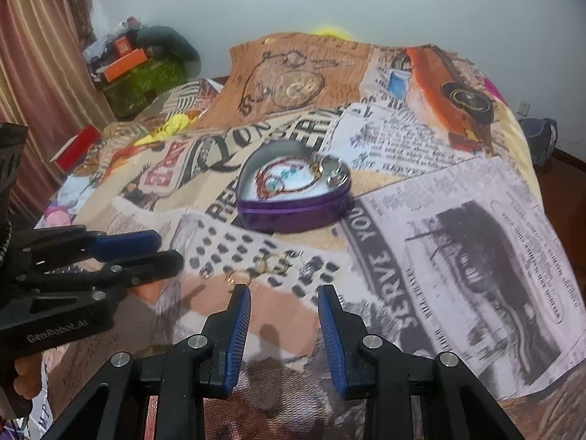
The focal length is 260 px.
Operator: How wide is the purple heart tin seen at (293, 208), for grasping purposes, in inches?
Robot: 3.8
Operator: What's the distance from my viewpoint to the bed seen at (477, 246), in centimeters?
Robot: 16.5
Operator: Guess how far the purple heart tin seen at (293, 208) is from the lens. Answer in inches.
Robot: 8.0
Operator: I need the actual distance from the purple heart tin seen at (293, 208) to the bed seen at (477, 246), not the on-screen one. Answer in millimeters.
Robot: 158
